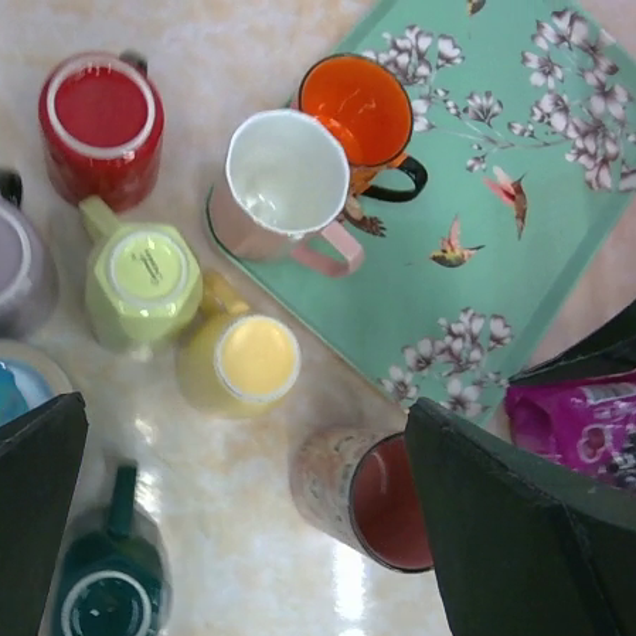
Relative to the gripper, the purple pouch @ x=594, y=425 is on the right.
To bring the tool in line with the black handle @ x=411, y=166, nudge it right.
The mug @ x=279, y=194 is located 27 centimeters from the end effector's fingertips.
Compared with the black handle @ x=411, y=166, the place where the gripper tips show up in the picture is lower.
